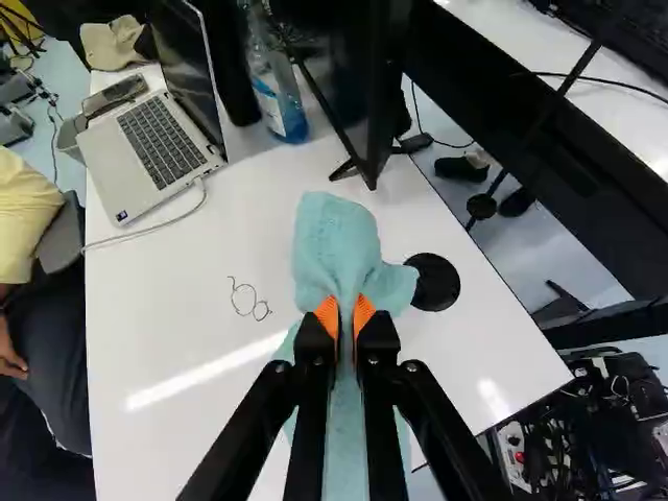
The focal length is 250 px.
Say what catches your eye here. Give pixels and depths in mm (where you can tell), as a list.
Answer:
- thin dark looped scribble [252, 302]: 369 mm
- white tabletop [157, 334]: 356 mm
- laptop [157, 147]: 495 mm
- green towel [339, 245]
- black round disc [432, 282]: 365 mm
- bottle [277, 89]: 404 mm

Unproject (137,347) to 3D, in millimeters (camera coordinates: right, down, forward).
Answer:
(-292, 124, 349)

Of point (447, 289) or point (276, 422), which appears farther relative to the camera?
point (447, 289)

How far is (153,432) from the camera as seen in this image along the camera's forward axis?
30.5cm

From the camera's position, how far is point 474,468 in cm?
8.2

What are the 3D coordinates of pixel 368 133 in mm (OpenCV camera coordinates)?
(31, -156, 306)

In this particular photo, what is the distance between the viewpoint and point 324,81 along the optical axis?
0.39 m

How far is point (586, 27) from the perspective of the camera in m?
0.31

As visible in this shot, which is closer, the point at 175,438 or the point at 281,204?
the point at 175,438

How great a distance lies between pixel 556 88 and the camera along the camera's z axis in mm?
278

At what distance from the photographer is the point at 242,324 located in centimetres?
35.7

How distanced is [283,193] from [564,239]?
140.6 centimetres

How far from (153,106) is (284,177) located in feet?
1.24

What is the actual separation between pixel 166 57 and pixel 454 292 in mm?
694

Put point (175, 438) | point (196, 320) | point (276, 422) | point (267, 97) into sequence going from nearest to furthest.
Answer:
point (276, 422) → point (175, 438) → point (196, 320) → point (267, 97)

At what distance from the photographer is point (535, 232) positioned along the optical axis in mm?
1232

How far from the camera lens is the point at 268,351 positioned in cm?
34.0

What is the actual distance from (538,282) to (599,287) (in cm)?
27.1
